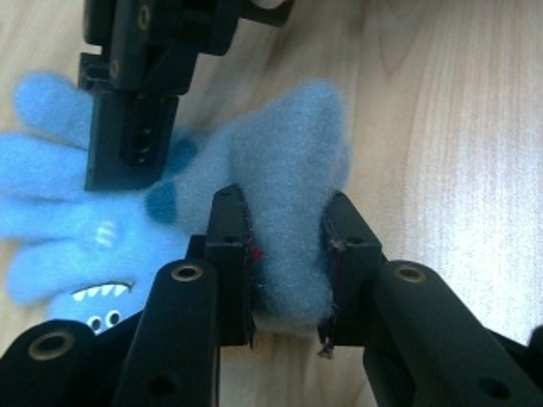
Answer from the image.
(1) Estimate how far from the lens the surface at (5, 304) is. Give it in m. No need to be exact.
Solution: 0.13m
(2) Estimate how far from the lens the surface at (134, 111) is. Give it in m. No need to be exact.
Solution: 0.10m
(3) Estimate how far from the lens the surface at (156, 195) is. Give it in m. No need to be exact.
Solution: 0.11m
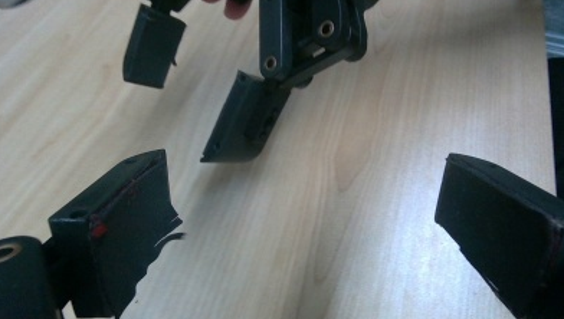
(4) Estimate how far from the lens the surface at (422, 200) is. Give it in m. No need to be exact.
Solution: 0.20m
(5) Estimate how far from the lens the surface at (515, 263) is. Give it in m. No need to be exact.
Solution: 0.07m
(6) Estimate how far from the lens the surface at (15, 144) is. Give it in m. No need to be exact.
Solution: 0.24m
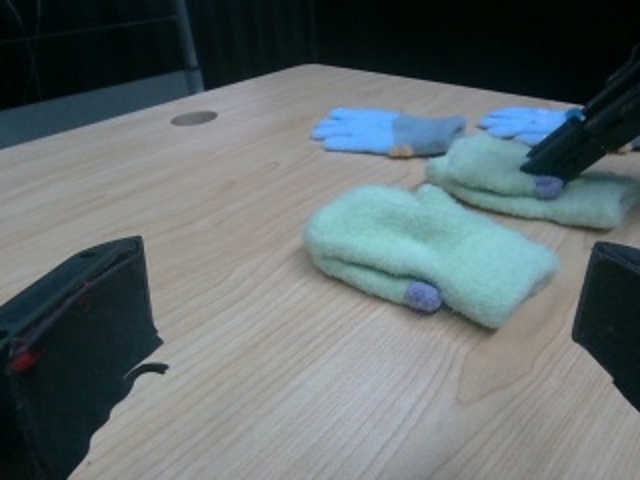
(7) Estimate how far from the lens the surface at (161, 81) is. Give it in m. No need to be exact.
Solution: 1.60m
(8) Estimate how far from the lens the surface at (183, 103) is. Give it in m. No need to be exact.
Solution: 0.52m
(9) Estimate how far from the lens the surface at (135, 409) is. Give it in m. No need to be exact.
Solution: 0.16m
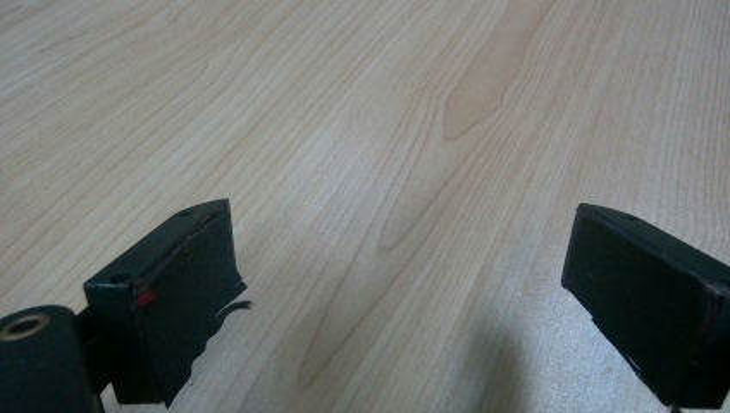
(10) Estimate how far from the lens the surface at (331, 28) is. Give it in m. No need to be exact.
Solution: 0.21m
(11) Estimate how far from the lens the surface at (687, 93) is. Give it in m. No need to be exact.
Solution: 0.17m
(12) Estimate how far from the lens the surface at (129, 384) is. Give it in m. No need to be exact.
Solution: 0.06m
